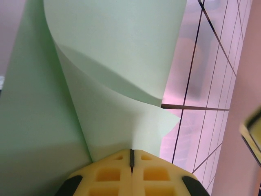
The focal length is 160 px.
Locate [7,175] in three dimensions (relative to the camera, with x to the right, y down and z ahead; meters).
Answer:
(-0.039, 0.024, 0.051)

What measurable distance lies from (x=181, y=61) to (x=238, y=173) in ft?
1.742

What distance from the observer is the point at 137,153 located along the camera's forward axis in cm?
8.4

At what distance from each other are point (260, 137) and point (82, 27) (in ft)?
0.304

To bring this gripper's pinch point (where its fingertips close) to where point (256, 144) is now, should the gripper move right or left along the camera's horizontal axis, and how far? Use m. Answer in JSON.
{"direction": "right", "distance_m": 0.060}

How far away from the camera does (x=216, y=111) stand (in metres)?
0.318

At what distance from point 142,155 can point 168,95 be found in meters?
0.063

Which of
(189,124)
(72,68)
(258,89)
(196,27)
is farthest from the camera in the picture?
(258,89)

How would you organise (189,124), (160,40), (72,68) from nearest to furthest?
(72,68)
(160,40)
(189,124)

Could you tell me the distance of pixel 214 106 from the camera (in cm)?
28.9

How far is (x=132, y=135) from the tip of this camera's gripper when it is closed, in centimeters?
1.3

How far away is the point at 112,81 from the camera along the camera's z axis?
0.255 feet

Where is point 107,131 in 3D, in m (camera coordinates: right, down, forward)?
(-0.011, 0.016, 0.080)

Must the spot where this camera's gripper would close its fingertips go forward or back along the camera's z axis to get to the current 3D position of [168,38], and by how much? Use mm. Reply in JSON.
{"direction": "forward", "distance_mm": 21}

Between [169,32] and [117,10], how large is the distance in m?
0.055

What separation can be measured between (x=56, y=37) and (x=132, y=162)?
0.060 meters

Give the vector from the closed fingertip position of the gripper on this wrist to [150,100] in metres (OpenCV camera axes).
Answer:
(0.013, -0.033, 0.016)

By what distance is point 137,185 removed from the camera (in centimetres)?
5.8

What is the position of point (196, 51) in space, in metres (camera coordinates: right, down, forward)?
(0.068, -0.049, 0.164)

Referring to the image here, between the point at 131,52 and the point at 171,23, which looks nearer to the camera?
the point at 131,52

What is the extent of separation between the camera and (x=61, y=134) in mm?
63

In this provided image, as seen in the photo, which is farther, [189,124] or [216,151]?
[216,151]

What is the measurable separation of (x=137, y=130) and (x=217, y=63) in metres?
0.211

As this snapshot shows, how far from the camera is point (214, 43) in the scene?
0.217m

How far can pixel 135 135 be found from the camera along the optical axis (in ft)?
0.327

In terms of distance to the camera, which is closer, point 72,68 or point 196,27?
point 72,68

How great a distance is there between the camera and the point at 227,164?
50.9 cm
